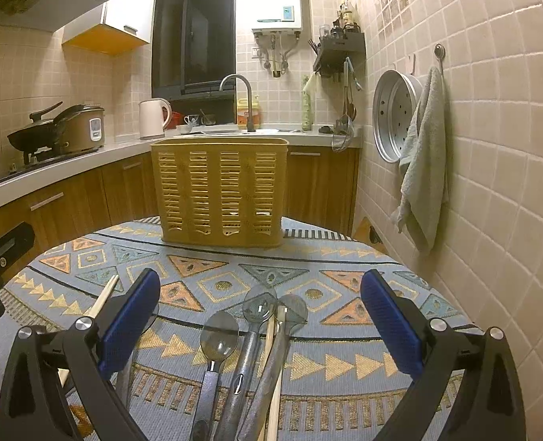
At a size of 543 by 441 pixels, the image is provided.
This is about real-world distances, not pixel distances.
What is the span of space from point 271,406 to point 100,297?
21.2 cm

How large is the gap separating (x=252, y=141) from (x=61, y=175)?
660mm

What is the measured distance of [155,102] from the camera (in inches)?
46.95

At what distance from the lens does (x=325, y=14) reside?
1.155 meters

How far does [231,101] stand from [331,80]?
0.737 metres

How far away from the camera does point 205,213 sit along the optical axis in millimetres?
333

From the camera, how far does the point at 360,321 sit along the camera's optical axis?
22.5 cm

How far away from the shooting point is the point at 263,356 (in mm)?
187

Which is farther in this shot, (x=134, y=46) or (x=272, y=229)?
(x=134, y=46)

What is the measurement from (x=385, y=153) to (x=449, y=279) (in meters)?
0.413

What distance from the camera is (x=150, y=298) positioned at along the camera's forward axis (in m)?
0.088

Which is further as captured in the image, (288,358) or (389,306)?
(288,358)

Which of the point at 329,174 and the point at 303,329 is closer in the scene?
the point at 303,329

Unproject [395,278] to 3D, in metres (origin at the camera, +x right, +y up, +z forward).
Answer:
(0.163, -0.077, 0.288)

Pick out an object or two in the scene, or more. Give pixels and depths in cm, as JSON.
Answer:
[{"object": "chopstick", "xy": [274, 412], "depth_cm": 13.6}, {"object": "basket", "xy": [220, 190], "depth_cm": 31.8}]

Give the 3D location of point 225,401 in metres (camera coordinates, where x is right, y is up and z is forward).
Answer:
(-0.033, -0.136, 0.143)

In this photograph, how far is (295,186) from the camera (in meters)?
1.210

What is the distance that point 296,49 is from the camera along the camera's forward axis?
54.97 inches
